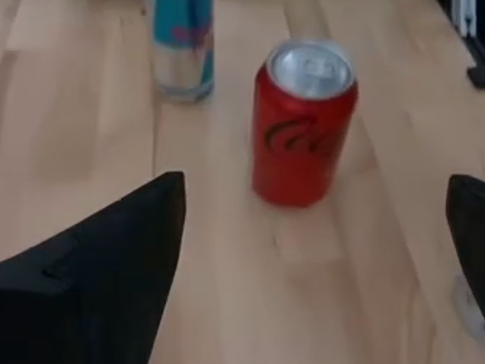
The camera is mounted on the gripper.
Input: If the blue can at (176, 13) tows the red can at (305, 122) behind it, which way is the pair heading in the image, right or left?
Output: left
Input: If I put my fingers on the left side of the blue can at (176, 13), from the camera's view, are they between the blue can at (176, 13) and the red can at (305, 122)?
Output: no
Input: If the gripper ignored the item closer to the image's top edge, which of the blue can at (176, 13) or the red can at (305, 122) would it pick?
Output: the red can
